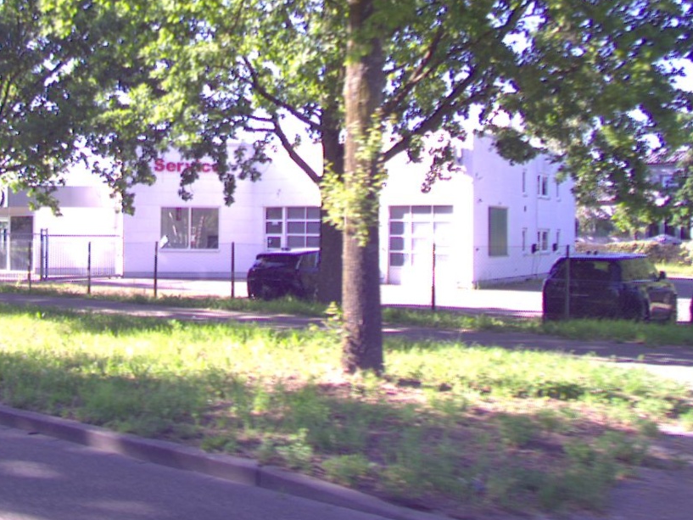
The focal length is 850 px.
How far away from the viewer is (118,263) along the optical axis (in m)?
42.8

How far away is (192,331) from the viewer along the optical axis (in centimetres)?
1138

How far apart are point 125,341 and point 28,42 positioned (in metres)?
11.7

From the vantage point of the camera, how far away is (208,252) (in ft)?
133

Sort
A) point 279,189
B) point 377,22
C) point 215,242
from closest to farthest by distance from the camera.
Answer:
point 377,22 → point 279,189 → point 215,242

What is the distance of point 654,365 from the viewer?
9.54 metres

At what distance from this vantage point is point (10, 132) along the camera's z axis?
73.0ft

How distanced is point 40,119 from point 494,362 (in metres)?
14.6

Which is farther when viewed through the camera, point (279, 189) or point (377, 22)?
point (279, 189)

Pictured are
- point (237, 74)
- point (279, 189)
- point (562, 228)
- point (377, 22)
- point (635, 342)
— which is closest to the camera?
point (377, 22)

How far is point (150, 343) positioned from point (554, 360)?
4.70 metres

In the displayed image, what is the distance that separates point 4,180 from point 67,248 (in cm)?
1434

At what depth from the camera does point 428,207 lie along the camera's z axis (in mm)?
37560

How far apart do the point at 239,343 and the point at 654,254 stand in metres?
52.4

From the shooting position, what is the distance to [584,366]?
9.32 meters

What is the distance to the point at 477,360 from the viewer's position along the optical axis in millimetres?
9318

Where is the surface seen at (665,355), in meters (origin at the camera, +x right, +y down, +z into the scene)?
(3.69, 1.08, 11.16)

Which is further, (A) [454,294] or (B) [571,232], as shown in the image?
(B) [571,232]

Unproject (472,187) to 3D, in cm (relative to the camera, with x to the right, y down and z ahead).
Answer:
(498, -295, 3649)

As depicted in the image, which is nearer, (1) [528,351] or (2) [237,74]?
(1) [528,351]

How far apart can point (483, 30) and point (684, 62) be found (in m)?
3.31

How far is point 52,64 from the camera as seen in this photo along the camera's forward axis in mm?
23430

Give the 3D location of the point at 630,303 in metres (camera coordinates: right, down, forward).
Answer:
(5.31, 0.78, 17.86)
